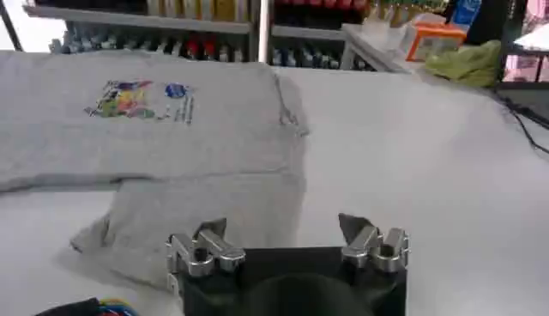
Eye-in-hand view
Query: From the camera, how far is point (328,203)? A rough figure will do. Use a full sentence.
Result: From the lens, point (328,203) is about 31 cm away.
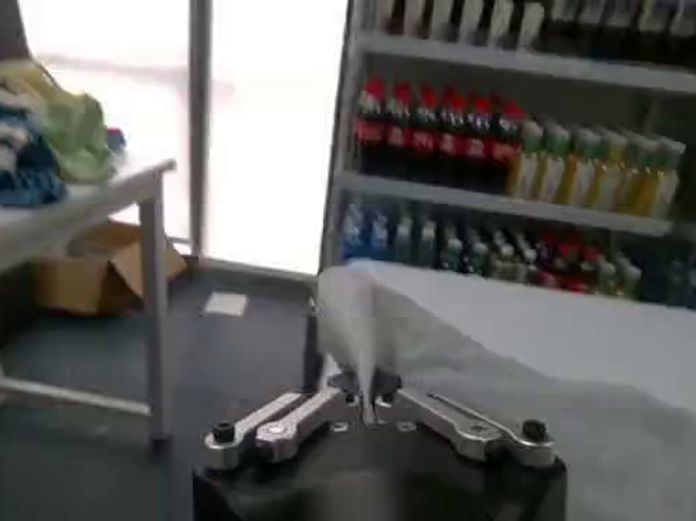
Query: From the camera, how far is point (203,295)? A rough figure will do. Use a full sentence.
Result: From the lens, point (203,295) is about 201 cm away.
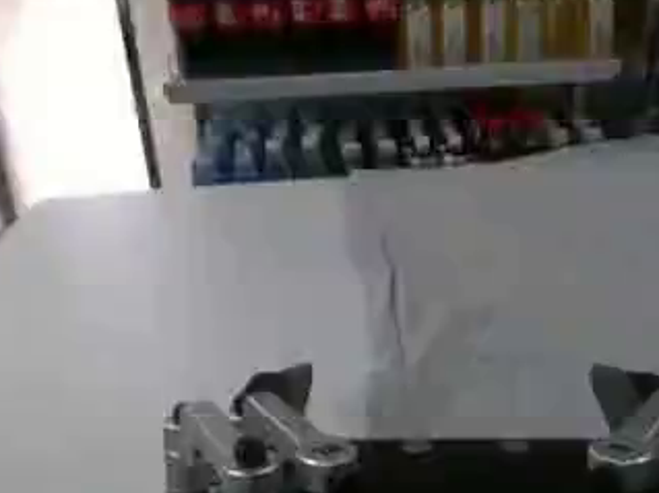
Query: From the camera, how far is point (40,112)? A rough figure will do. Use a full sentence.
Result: From the lens, point (40,112) is about 204 cm away.
